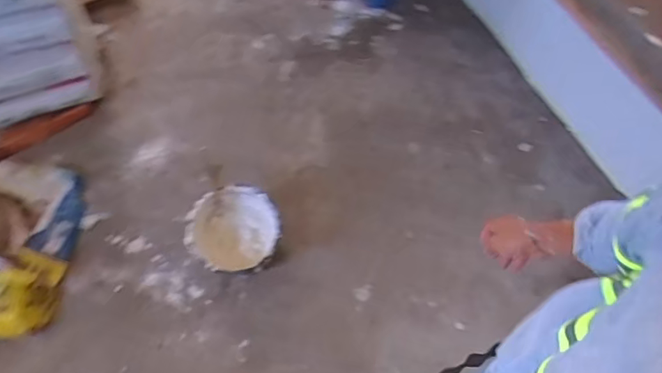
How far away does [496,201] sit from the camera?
1626 mm

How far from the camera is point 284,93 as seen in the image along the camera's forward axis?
1842 mm

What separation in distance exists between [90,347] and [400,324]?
86.6 centimetres

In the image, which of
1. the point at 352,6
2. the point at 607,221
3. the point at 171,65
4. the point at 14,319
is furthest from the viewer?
the point at 352,6

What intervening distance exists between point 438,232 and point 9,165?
4.482ft

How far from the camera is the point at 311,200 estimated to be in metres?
1.62

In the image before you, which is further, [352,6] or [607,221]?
[352,6]

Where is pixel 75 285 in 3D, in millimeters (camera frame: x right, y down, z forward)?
(-746, 290, 1519)

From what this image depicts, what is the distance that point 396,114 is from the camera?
178.0 cm

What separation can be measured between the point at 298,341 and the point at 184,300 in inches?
13.85

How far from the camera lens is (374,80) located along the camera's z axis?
1.87 m

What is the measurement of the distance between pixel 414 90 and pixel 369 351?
0.93 meters

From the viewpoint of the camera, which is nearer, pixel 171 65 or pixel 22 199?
pixel 22 199

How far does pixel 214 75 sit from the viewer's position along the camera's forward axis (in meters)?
1.76

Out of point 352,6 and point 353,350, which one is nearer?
point 353,350

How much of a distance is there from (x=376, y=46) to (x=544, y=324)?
154.4 centimetres

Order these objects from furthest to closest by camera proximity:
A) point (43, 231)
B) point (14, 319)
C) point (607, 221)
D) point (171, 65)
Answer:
point (171, 65) → point (43, 231) → point (14, 319) → point (607, 221)

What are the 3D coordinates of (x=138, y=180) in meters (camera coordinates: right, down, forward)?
(-0.628, -0.019, 1.698)

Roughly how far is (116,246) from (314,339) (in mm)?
681

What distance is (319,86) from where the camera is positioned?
1.85 metres

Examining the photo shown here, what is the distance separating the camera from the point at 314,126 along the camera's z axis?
176.9 centimetres

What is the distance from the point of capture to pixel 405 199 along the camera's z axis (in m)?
1.64

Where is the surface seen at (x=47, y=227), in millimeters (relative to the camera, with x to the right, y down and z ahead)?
(-868, 126, 1601)
